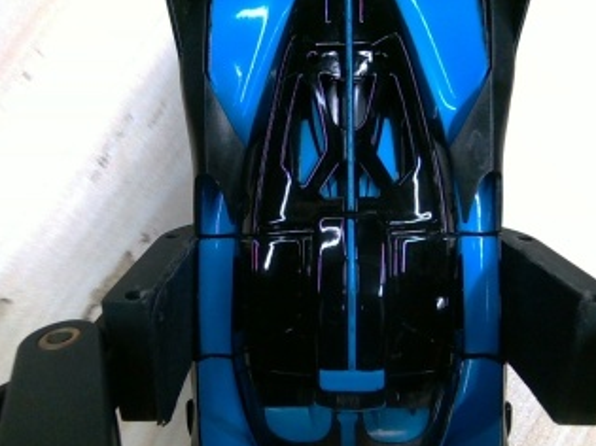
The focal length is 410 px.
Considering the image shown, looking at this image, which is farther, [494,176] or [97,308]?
[97,308]

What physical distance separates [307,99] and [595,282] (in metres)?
0.059

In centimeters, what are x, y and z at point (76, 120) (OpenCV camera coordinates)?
(-6.4, -3.0, 12.0)

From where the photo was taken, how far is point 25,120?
0.396ft

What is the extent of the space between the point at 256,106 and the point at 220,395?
0.181 ft

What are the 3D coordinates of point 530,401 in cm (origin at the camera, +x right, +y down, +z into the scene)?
(6.5, 5.0, 11.2)

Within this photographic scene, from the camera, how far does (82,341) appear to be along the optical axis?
0.062 metres

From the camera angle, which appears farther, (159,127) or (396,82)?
(159,127)

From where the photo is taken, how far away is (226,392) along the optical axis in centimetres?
7.8

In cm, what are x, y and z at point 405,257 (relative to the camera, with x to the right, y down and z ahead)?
(2.0, 0.6, 7.5)

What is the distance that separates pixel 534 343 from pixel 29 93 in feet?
0.470

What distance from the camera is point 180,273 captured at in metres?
0.074

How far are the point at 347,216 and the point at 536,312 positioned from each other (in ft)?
0.123

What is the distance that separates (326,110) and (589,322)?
56 mm

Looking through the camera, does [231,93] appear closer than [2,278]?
Yes

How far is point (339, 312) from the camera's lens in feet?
0.241

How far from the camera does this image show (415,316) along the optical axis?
0.075 metres

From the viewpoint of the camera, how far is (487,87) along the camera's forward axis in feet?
0.244

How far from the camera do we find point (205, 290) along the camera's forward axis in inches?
3.14

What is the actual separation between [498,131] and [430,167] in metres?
0.014

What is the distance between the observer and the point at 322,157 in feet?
0.254
